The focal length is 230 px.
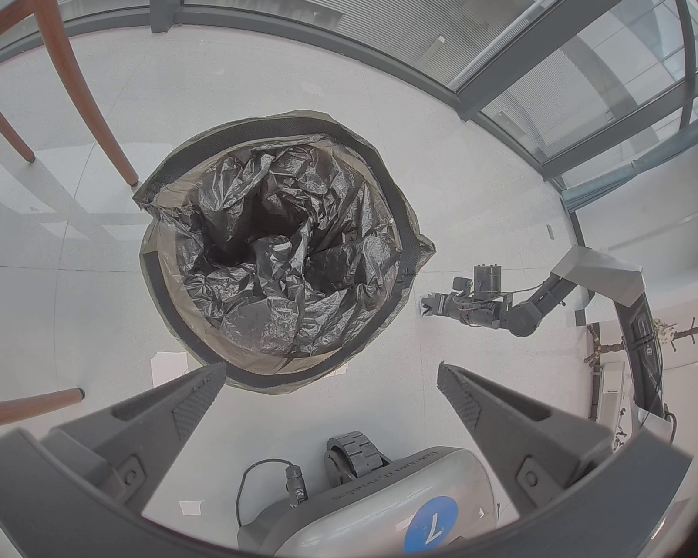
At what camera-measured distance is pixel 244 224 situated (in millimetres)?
215

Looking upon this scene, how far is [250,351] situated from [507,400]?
0.172m

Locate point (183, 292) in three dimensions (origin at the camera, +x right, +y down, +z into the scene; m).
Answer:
(-0.134, 0.014, 0.156)

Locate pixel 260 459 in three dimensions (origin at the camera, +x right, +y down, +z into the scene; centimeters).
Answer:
(-15.9, 35.4, 35.3)

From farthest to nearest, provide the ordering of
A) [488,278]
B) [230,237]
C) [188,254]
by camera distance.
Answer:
[488,278] > [230,237] > [188,254]

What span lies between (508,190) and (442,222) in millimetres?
786

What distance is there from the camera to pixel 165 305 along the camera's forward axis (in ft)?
0.463

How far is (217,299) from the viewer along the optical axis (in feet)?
0.561

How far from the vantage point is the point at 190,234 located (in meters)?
0.163

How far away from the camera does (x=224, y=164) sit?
0.182m

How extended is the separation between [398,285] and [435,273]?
465mm

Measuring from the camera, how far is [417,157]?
2.377ft

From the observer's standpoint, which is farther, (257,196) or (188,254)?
(257,196)

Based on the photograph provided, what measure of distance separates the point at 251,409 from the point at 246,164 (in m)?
0.407

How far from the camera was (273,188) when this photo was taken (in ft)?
0.701

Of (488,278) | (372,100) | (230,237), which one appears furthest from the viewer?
(372,100)

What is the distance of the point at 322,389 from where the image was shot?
439mm

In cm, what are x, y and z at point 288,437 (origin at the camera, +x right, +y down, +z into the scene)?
(-11.1, 31.5, 38.8)

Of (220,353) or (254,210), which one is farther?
(254,210)

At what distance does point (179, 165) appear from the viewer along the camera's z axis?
0.146 metres

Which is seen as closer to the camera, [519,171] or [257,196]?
[257,196]

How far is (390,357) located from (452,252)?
39.9cm

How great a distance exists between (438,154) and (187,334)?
3.195 feet
